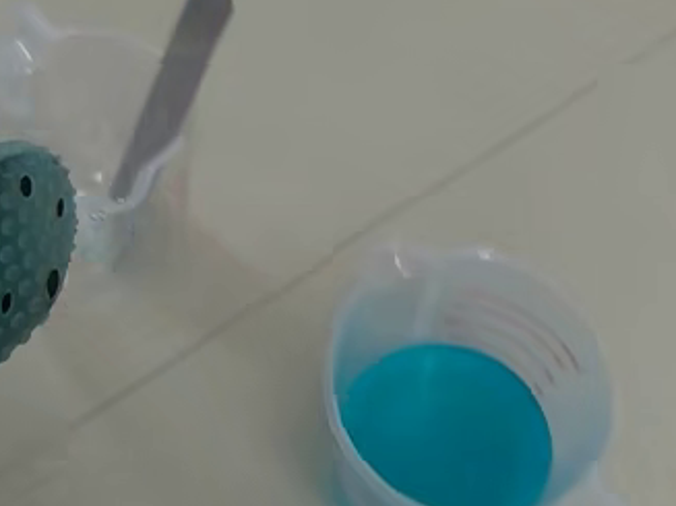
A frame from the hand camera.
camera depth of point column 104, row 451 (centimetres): 32.3
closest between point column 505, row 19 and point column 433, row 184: point column 433, row 184
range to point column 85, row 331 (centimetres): 35.0
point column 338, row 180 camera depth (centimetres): 39.7
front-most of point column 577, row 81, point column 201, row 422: point column 201, row 422
